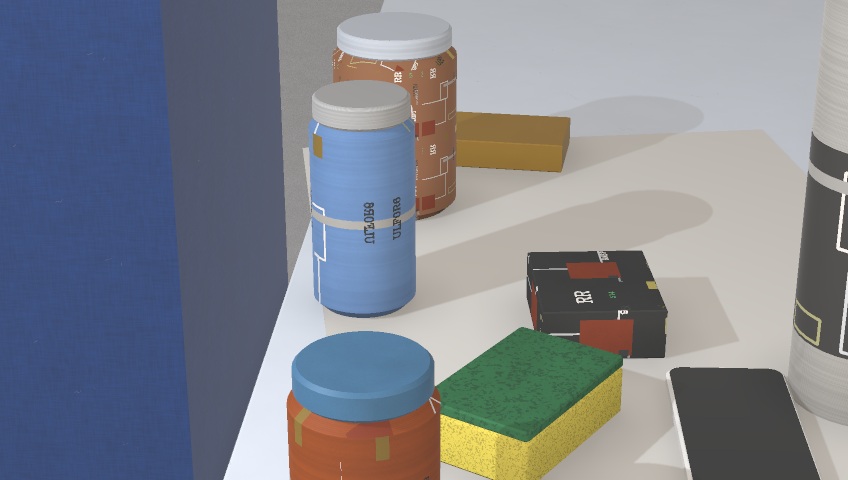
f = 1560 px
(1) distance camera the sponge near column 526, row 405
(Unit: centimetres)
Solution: 80.8
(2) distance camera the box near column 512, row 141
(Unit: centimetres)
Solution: 122.6
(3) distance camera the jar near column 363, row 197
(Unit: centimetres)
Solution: 94.8
